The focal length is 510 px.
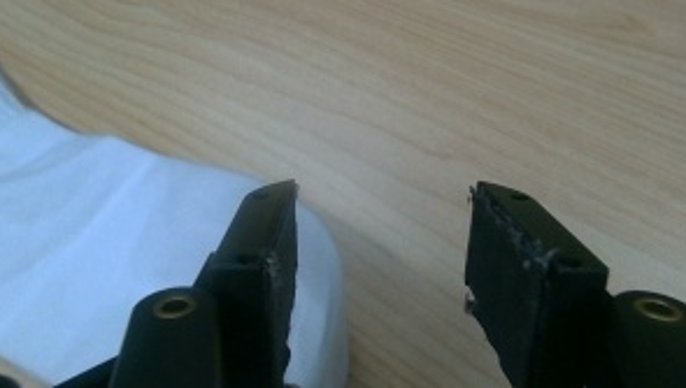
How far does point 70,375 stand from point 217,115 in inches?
4.16

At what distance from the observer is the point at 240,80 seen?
8.17 inches

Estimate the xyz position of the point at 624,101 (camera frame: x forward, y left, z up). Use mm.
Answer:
(194, -107, 35)

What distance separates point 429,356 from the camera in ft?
0.512

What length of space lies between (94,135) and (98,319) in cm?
7.7

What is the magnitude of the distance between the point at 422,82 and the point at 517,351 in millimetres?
141

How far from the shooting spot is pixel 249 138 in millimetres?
195

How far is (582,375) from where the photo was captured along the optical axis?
76 mm

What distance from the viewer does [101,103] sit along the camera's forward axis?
20.7 centimetres

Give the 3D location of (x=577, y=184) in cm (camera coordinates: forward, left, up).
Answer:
(18.0, -8.3, 0.3)

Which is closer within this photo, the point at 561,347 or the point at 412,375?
the point at 561,347

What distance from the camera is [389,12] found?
0.720 feet

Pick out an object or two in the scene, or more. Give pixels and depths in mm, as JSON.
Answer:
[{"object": "sock", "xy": [40, 261], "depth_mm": 173}]

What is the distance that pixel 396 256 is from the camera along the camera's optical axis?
171 mm

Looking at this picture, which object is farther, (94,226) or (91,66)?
(91,66)

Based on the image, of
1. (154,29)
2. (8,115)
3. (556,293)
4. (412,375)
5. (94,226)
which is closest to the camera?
(556,293)

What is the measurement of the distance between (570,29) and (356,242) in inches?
5.07

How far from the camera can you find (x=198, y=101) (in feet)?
0.670
